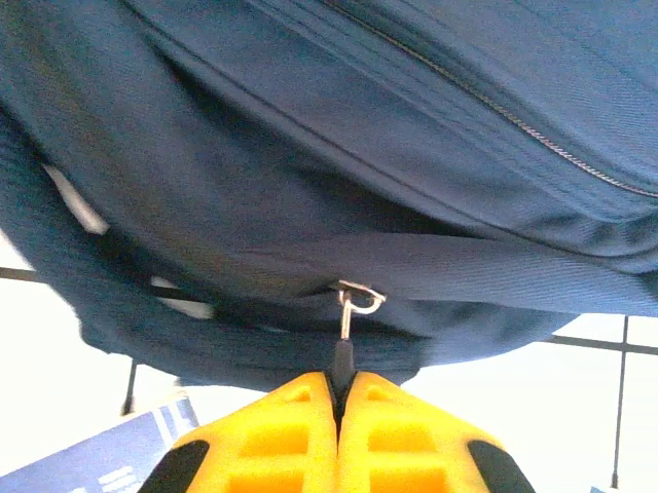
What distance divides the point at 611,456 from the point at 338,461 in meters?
0.173

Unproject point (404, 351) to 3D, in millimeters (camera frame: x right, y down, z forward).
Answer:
(28, 37, 147)

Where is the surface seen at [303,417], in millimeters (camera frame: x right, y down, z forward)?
(-4, 30, 71)

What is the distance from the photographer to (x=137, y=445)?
0.477 ft

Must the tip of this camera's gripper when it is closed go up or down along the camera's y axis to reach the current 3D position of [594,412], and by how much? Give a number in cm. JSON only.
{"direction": "down", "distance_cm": 3.5}

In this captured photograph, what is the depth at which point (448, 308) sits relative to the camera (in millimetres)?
147

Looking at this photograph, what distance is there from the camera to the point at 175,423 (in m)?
0.147

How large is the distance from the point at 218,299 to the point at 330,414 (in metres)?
0.081

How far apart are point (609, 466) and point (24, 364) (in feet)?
0.765

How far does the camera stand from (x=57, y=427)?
142mm

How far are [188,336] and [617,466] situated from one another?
0.184 m

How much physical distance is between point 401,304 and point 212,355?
0.222 feet

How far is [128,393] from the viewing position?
146mm

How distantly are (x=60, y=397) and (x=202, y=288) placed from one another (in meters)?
0.066

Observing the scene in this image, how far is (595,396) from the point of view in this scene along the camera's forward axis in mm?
171

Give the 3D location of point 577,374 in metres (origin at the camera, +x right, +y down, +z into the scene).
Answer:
(0.106, 0.053, 0.170)

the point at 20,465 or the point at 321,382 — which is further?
the point at 20,465

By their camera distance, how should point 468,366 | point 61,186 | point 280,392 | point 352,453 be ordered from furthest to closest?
point 468,366 > point 61,186 > point 280,392 > point 352,453

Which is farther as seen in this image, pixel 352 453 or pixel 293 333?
pixel 293 333

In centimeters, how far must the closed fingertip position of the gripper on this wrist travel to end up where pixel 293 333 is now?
5.3

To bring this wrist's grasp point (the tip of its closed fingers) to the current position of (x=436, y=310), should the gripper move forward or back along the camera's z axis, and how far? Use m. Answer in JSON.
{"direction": "forward", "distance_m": 0.053}

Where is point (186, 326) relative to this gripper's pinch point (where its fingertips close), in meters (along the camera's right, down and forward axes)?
(-0.050, -0.008, 0.045)

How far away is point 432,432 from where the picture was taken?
0.217ft

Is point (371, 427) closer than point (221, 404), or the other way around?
point (371, 427)

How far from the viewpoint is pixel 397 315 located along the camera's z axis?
0.144 meters

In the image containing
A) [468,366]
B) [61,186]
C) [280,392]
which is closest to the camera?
[280,392]

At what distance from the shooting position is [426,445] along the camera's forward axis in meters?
0.067
